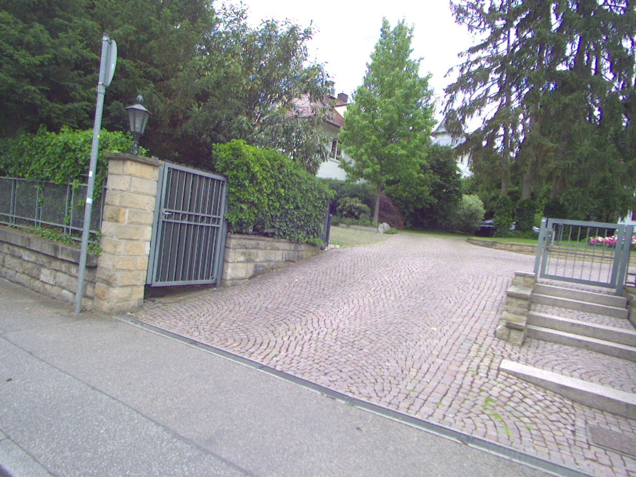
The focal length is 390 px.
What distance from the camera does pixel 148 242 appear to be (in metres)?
5.44

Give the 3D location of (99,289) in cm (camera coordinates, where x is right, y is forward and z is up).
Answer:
(-298, 520, -66)

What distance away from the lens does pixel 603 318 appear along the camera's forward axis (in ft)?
20.7

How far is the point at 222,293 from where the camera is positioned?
6.60m

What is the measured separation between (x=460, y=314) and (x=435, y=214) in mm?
21143

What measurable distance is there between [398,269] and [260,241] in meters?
2.98

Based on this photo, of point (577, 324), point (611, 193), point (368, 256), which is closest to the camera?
point (577, 324)

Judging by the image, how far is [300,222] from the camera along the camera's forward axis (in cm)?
866

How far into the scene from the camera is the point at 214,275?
6.82m

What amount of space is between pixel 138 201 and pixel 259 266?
9.45 ft

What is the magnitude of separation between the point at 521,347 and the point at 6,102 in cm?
926

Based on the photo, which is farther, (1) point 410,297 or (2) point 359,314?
(1) point 410,297

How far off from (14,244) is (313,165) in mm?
6181

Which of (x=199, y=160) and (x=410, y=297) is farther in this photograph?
(x=199, y=160)

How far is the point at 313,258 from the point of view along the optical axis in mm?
9008

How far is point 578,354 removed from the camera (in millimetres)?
5171

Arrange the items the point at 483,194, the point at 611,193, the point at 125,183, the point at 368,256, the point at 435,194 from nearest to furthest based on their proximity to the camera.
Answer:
the point at 125,183 → the point at 368,256 → the point at 611,193 → the point at 435,194 → the point at 483,194

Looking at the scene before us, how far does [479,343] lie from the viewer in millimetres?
4973

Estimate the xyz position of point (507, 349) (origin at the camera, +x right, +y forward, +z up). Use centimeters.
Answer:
(232, 487, -131)

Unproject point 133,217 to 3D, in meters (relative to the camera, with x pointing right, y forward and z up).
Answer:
(-2.49, 5.20, 0.28)

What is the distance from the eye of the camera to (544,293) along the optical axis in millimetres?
7261

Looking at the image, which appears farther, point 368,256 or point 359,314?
point 368,256

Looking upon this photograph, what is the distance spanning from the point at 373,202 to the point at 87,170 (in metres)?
17.5
